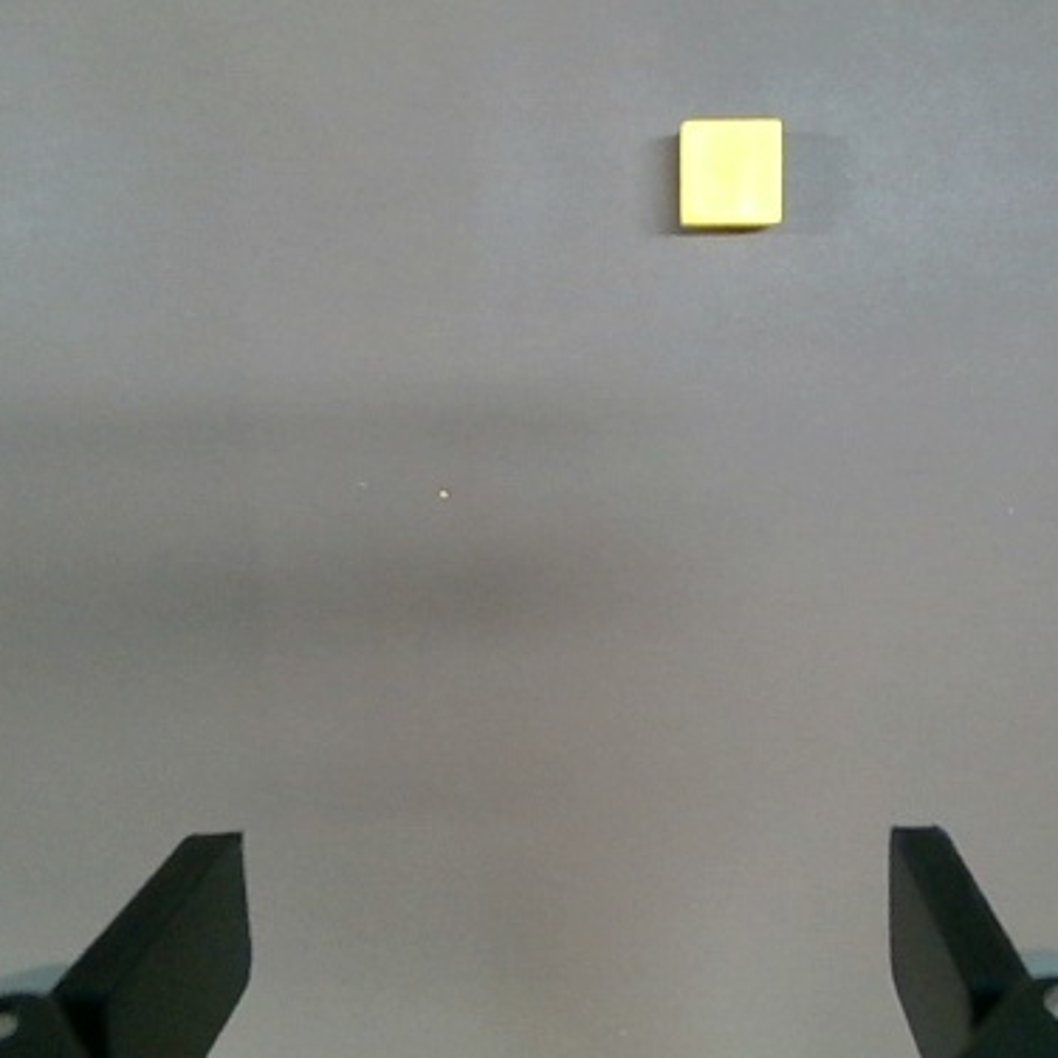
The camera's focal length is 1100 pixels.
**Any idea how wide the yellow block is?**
Roughly 2.0in.

